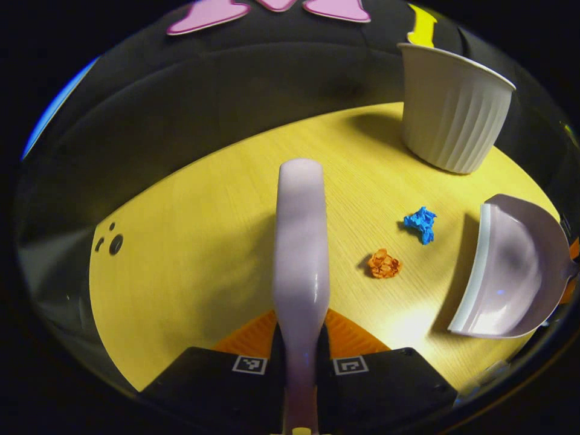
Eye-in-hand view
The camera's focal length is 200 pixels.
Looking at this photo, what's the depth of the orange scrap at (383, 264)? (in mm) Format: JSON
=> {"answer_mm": 164}
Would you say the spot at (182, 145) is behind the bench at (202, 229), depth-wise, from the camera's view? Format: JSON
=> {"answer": true}
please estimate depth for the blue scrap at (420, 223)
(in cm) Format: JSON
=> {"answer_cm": 17.6}
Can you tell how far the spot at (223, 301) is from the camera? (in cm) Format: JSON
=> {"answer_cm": 17.3}
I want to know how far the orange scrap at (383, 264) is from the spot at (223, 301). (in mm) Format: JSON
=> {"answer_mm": 165}
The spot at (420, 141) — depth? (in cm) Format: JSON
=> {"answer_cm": 22.5}
